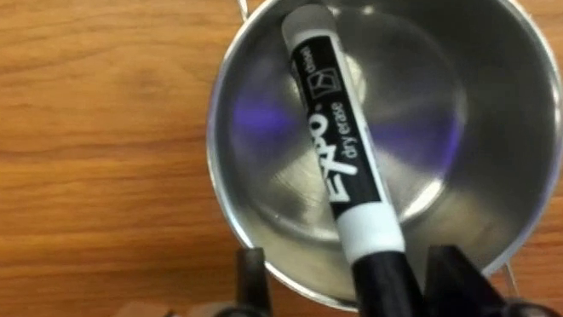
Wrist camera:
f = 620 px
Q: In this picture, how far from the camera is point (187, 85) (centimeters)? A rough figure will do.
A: About 23 centimeters
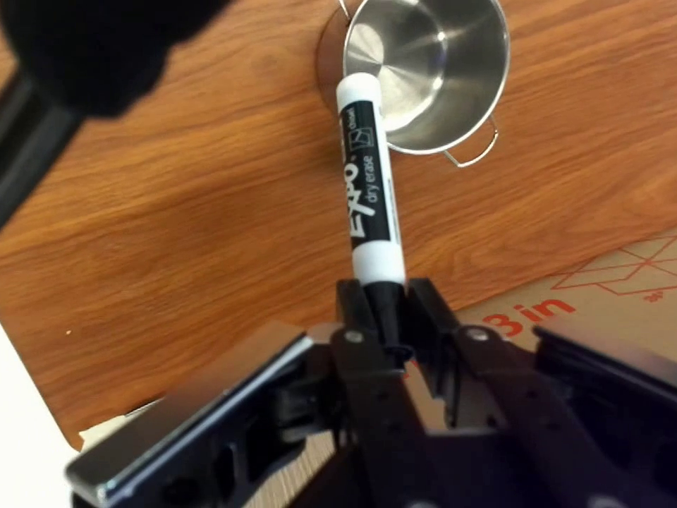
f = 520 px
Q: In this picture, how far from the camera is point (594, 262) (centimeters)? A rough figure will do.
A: About 44 centimeters
